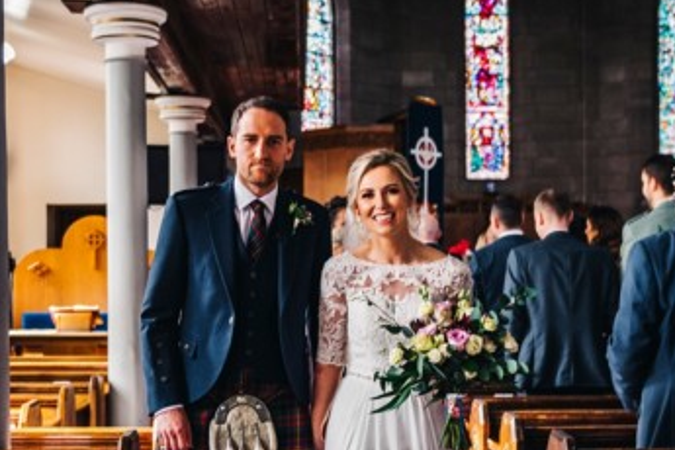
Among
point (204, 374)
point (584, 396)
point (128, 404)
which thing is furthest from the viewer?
point (128, 404)

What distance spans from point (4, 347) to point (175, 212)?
1022mm

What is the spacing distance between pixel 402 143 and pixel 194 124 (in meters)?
3.10

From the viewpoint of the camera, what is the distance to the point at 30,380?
6533mm

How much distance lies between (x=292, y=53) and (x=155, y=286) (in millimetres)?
6966

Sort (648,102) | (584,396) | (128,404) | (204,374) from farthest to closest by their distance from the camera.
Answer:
(648,102), (128,404), (584,396), (204,374)

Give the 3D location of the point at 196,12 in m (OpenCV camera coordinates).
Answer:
(-1.01, -1.52, 8.25)

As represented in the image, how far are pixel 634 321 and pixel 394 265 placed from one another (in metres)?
0.75

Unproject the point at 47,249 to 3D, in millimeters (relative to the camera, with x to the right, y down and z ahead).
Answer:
(-3669, 314, 14290)

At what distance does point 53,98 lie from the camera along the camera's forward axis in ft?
50.1

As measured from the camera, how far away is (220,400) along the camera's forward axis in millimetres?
3213

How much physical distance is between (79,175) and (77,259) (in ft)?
6.30

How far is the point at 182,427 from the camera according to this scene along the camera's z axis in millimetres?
3154

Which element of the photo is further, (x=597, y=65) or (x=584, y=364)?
(x=597, y=65)

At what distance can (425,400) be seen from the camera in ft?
11.1

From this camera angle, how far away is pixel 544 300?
5533 mm

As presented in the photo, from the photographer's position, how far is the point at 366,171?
3.34 m

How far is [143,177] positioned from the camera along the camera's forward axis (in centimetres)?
769

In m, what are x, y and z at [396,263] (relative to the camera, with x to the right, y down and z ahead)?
(0.18, 0.12, 3.40)

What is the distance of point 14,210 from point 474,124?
822 centimetres

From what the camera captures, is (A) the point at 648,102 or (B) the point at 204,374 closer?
(B) the point at 204,374

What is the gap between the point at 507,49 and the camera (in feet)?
65.0

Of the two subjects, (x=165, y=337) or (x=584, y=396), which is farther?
(x=584, y=396)
